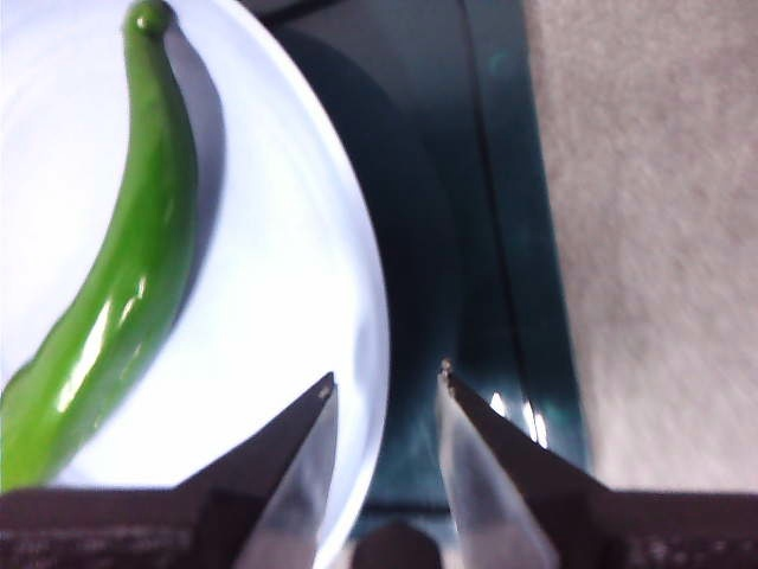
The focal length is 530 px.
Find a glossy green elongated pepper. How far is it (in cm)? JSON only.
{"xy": [114, 326], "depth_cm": 14.8}
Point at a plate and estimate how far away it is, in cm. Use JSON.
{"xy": [286, 307], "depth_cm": 15.5}
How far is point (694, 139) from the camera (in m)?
0.121
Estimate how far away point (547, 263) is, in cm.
13.2
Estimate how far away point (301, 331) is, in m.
0.154
